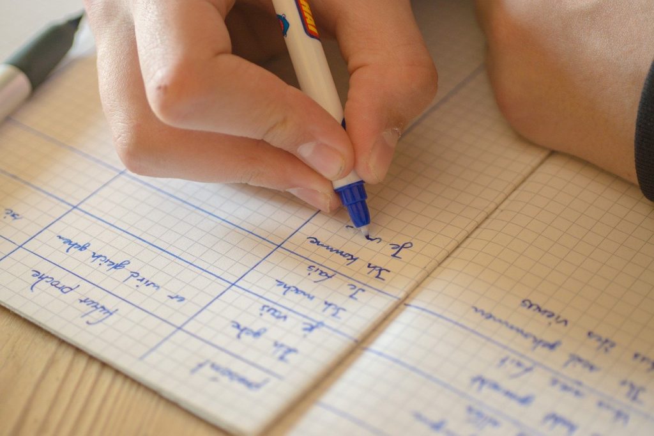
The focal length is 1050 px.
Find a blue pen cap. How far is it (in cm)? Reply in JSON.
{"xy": [355, 202], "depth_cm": 31.6}
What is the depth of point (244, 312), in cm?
30.0
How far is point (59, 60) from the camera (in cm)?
40.9
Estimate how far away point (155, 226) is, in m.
0.334
